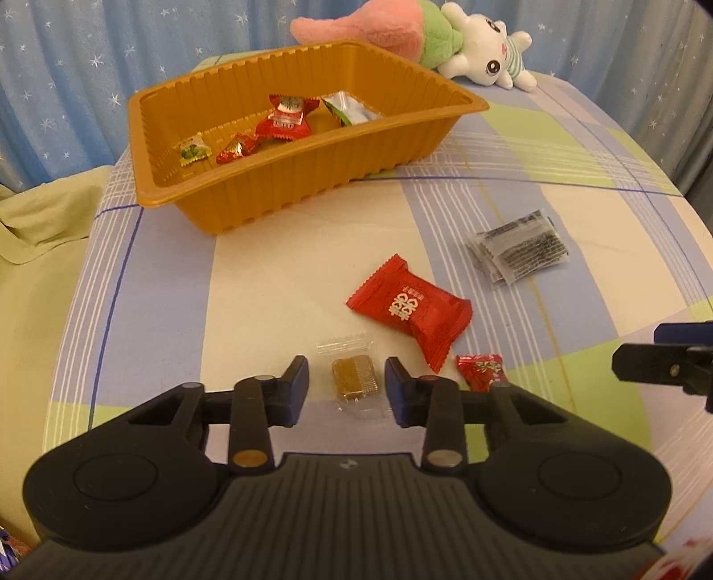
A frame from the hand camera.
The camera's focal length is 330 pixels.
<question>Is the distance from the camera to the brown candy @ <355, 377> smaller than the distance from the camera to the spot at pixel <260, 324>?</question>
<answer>Yes.</answer>
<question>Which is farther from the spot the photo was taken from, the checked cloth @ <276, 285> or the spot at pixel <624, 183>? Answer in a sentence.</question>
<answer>The spot at pixel <624, 183> is farther.</answer>
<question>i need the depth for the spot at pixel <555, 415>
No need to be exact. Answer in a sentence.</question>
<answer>The depth is 7 centimetres.</answer>
